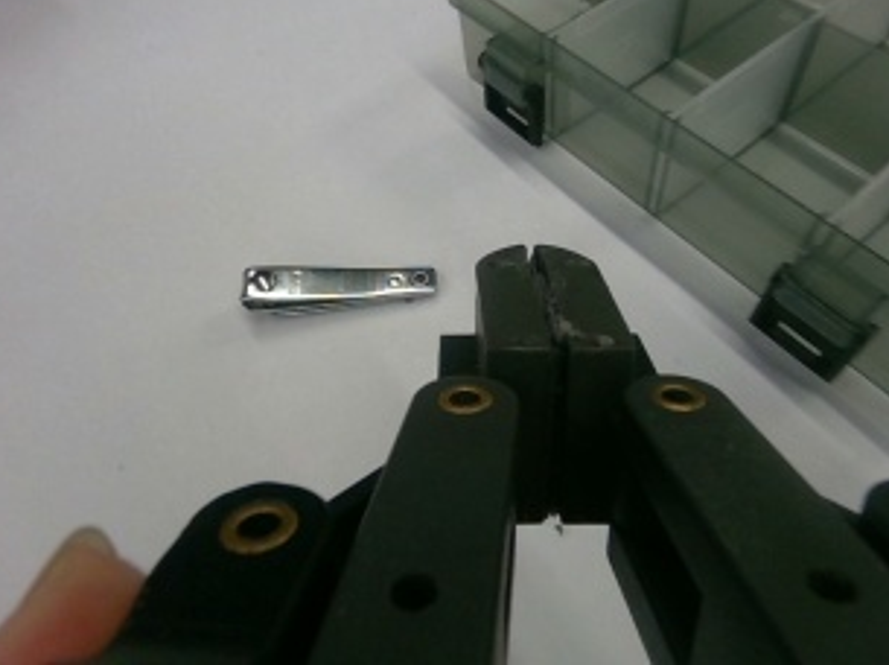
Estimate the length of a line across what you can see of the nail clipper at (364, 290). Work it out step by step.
Actual size ≈ 5.6 cm
Opposite edges: (243, 290), (435, 290)
Size in pixels = 435 - 243 = 192 px
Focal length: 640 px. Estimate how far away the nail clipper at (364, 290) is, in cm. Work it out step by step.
Distance from the camera = focal length × actual size / size in pixels = 640 × 5.6 / 192 = 18.7 cm
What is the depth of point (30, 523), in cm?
16.4
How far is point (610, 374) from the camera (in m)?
0.077
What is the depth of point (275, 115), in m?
0.240
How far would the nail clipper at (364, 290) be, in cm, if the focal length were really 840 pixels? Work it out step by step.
Distance from the camera = focal length × actual size / size in pixels = 840 × 5.6 / 192 = 24.5 cm
